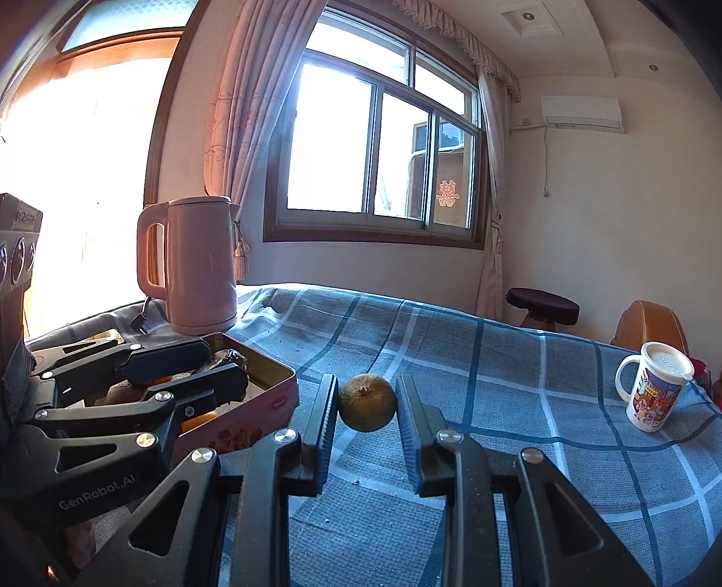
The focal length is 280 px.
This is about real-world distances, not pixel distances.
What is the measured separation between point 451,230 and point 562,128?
5.090ft

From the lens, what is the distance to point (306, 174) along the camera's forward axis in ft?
4.175

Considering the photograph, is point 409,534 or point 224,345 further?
point 224,345

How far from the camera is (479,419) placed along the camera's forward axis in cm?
26.7

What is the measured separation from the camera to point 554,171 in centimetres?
179.0

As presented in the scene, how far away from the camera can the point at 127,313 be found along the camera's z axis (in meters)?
0.387

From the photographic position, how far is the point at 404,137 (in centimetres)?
157.6

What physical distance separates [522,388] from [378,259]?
52.75 inches

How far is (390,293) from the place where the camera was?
5.650 ft

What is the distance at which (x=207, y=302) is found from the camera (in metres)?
0.414

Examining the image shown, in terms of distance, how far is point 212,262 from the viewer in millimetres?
409

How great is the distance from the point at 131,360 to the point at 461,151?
250.9 centimetres

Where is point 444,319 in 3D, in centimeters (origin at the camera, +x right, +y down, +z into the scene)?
(12.5, 1.3, 41.7)

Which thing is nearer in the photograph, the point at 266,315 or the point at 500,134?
the point at 266,315

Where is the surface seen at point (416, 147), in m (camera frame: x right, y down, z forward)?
(0.366, -1.137, 1.665)

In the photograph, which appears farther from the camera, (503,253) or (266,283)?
(503,253)

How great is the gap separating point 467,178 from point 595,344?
85.16 inches
